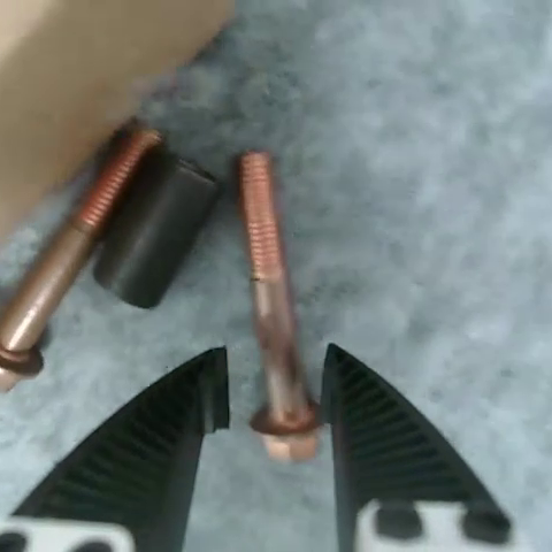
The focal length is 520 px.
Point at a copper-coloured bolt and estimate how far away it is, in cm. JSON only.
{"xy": [286, 422], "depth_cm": 12.9}
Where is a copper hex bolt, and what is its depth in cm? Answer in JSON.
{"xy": [0, 357], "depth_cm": 12.5}
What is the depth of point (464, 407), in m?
0.140
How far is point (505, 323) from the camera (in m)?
0.135
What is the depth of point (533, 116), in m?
0.125
